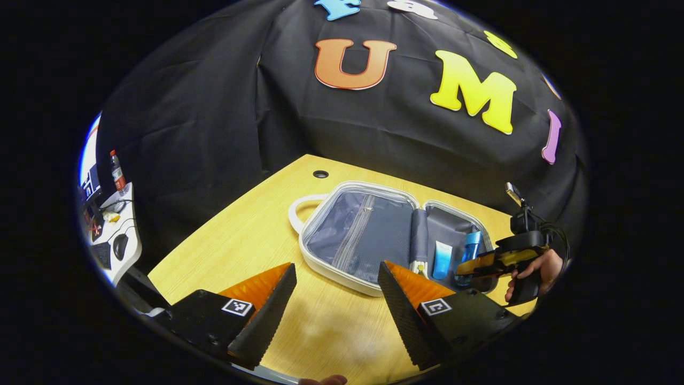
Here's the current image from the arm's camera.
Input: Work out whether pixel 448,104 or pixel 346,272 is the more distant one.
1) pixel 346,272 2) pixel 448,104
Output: 2) pixel 448,104
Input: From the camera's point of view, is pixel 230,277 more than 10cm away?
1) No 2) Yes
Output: 2) Yes
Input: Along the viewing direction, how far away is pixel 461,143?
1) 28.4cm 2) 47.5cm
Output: 2) 47.5cm
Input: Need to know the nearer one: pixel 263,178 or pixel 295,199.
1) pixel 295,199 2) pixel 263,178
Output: 1) pixel 295,199
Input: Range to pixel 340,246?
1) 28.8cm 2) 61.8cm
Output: 1) 28.8cm
